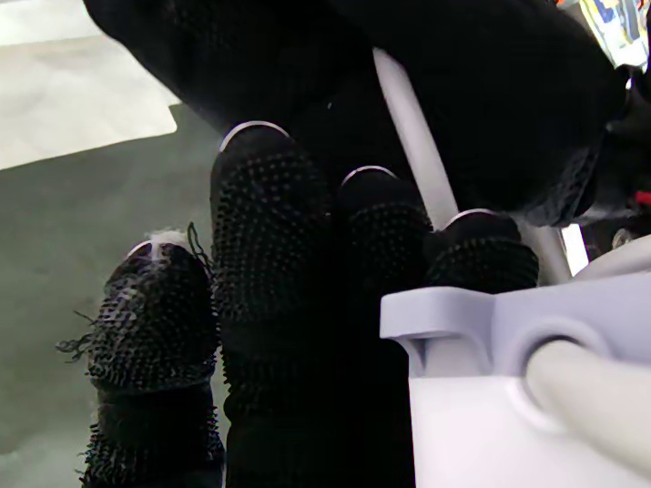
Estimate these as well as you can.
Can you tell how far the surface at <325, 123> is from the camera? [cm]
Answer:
11.6
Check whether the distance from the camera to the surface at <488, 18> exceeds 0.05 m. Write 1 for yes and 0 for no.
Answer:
1
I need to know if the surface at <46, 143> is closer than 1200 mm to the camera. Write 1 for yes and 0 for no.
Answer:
1
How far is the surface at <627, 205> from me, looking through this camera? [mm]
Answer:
131
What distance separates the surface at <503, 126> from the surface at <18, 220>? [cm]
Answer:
64.2
